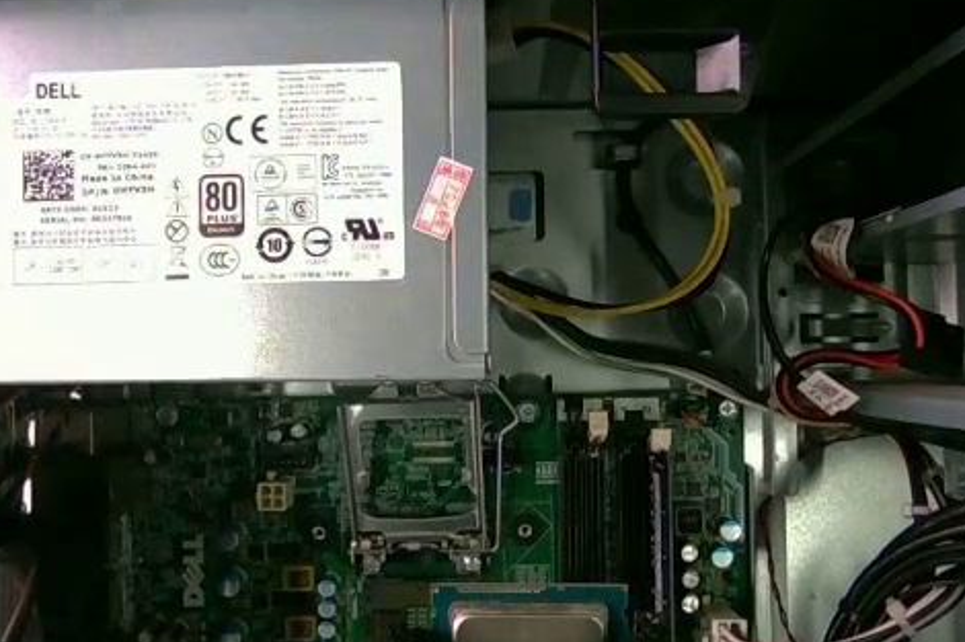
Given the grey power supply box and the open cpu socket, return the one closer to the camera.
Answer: The grey power supply box
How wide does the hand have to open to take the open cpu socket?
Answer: 4.9 cm
